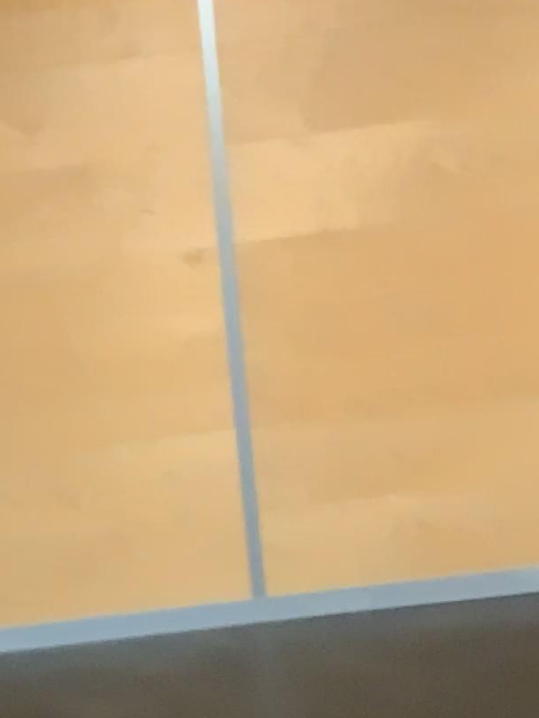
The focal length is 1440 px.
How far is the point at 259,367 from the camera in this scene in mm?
3931

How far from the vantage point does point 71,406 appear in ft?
12.7

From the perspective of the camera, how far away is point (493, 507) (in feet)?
13.4

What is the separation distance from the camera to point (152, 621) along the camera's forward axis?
399cm

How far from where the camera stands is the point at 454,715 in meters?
3.34

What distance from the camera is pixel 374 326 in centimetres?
395

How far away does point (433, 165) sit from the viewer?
3896 millimetres

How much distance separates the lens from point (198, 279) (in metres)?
3.87
